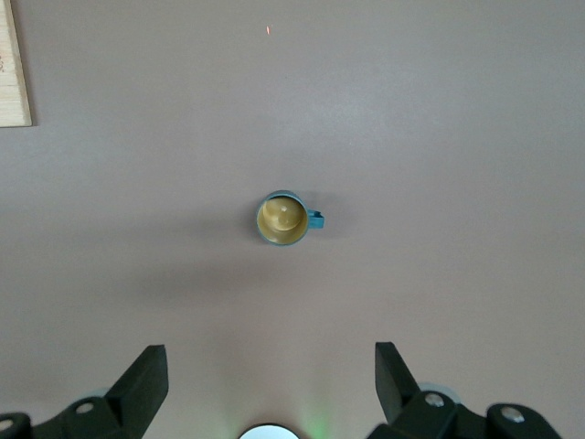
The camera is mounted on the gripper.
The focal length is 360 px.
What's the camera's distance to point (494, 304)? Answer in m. about 0.662 m
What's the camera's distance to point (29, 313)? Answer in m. about 0.667 m
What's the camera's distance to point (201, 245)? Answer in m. about 0.644 m
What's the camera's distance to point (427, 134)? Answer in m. about 0.609 m
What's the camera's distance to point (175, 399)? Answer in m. about 0.699 m
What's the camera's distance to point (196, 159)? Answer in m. about 0.618 m
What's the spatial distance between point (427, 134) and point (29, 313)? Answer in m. about 0.804 m
